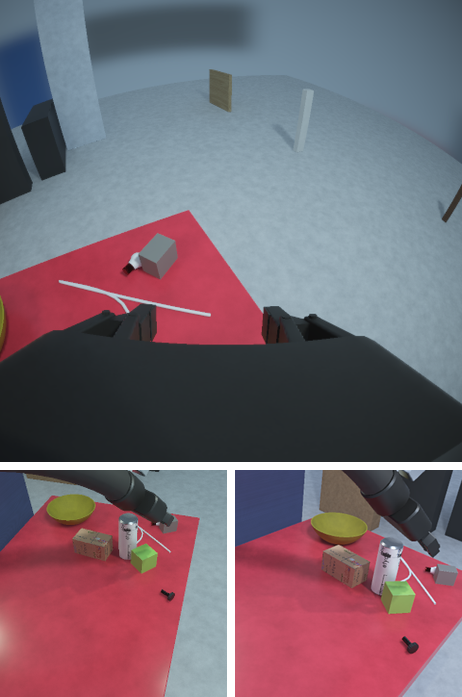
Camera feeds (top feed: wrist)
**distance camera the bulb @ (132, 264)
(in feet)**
around 1.2 ft

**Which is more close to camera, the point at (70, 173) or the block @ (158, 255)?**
the block @ (158, 255)

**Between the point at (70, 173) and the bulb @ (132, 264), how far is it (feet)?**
around 6.3 ft

